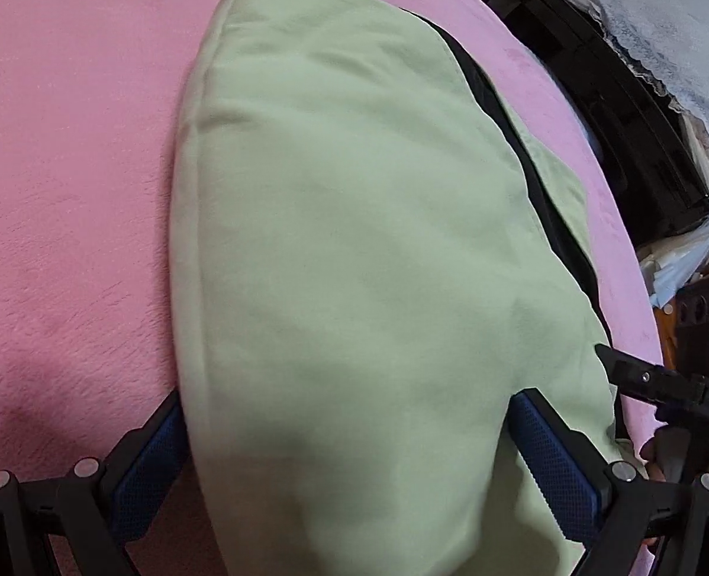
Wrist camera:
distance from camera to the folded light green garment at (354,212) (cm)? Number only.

9.0

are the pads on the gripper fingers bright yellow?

No, they're dark blue.

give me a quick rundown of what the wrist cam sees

A pale green cloth item with a black strip along its right side lies on a pink, plush-looking surface. Two black gripper fingers reach in from the bottom corners, on either side of the cloth. A glossy black object and some whitish material are in the upper right, with more black hardware at the right edge.

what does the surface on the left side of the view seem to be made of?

Soft, plush fabric

